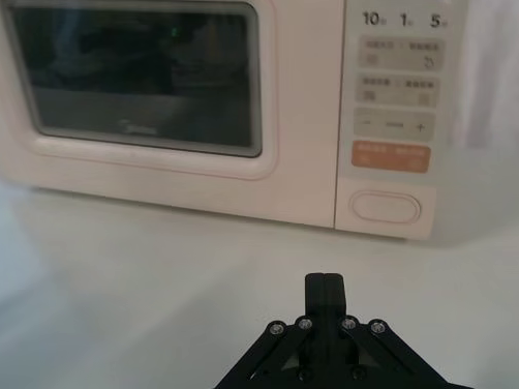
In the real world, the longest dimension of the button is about 2 inches.
